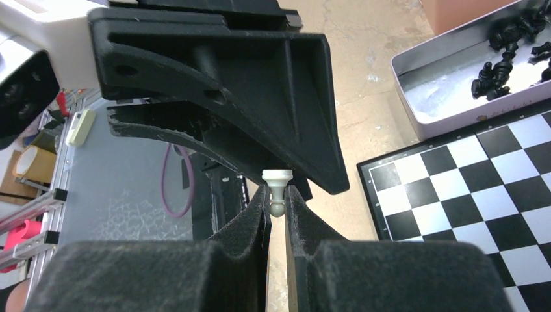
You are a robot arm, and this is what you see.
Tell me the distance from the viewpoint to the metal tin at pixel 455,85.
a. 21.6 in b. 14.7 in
b.

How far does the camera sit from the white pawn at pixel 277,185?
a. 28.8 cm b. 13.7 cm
b.

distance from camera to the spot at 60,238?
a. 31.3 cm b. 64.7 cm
b.

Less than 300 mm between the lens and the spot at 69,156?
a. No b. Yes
a.

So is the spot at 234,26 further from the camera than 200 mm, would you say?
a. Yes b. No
b.

